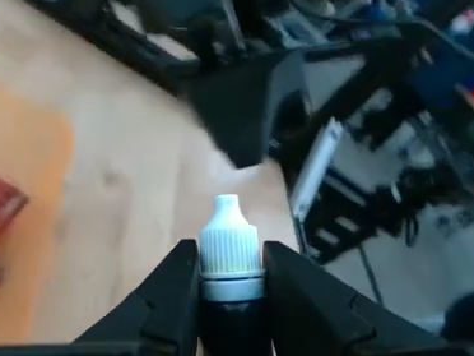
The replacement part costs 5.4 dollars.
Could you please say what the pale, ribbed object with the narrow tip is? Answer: It is the cap of a bottle.
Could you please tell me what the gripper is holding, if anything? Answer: A dark bottle with a white cap
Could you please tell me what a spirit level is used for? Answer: A spirit level is used to check whether a surface is perfectly horizontal or vertical.
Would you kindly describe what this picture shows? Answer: A black gripper holds a capped bottle upright, with a blurry light wooden surface, dark equipment and a bit of something red in the background.
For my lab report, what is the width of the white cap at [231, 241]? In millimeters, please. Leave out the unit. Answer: 15
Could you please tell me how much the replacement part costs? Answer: The replacement part costs 5.4 dollars.
